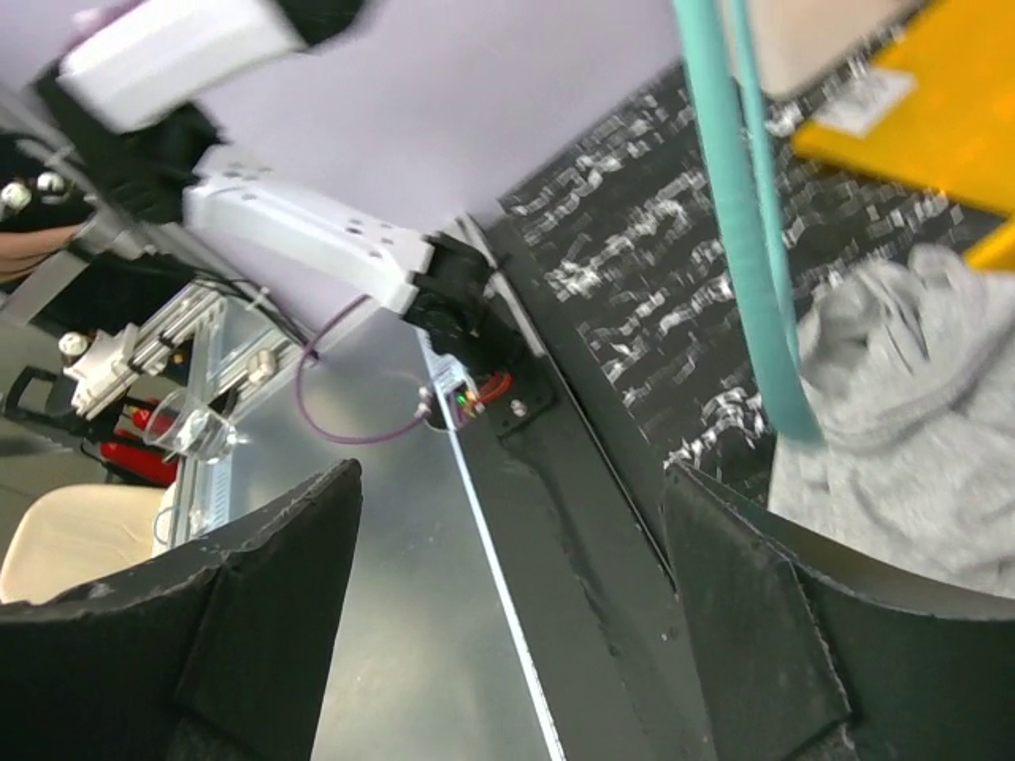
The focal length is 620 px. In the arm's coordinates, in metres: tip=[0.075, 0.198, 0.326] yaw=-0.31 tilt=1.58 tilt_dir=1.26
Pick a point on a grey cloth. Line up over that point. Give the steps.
Grey cloth: at (907, 347)
Going straight down, the gripper lands at: (797, 722)
Gap right in the image ≈ 0.129 m
Gap up in the image ≈ 0.171 m
Image right, in the arm's axes = (cos(yaw), sin(yaw)) = (cos(-0.31), sin(-0.31)) = (0.952, -0.305)
Image up, in the arm's axes = (-sin(yaw), cos(yaw)) = (0.305, 0.952)
Move = gap right * image right + gap up * image up = 0.129 * (0.952, -0.305) + 0.171 * (0.305, 0.952) = (0.175, 0.123) m
Target = tip + move = (0.075, 0.198) + (0.175, 0.123) = (0.250, 0.321) m
Length of the move = sqrt(0.175^2 + 0.123^2) = 0.214 m
Already lined up (within 0.02 m)? 0.214 >= 0.02, so no
